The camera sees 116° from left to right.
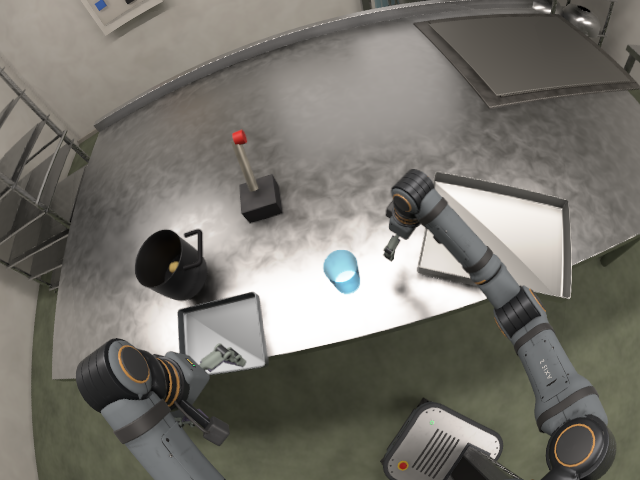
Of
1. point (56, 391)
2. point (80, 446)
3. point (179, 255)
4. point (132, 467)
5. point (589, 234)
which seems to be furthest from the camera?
point (56, 391)

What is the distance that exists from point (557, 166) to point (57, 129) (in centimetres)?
276.2

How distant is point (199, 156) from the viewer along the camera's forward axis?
1259mm

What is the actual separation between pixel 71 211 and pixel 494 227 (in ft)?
7.869

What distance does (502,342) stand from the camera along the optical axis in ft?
4.705

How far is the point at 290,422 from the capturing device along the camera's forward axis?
4.938 ft

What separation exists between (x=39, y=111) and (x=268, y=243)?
192.8cm

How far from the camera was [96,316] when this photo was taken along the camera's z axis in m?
1.029

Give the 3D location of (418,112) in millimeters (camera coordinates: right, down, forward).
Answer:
(373, -483, 1096)

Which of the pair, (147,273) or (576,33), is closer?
(147,273)

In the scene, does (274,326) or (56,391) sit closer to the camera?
(274,326)

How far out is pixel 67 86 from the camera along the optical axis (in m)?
2.761

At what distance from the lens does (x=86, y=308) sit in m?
1.059

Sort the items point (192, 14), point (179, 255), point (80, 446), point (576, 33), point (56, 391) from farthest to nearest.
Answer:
point (192, 14) → point (56, 391) → point (80, 446) → point (576, 33) → point (179, 255)

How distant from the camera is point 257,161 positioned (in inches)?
45.62

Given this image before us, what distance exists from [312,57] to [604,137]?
140.0 cm

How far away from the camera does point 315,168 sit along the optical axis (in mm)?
1079

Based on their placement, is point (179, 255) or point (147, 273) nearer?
point (147, 273)

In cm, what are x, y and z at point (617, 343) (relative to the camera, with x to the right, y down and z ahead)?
(174.8, 60.8, 120.7)

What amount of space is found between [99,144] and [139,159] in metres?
0.565

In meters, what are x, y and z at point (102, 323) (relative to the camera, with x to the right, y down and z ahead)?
(-0.849, 0.326, 1.007)

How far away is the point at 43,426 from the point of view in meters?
1.746

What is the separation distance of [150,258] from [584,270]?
223.1 cm
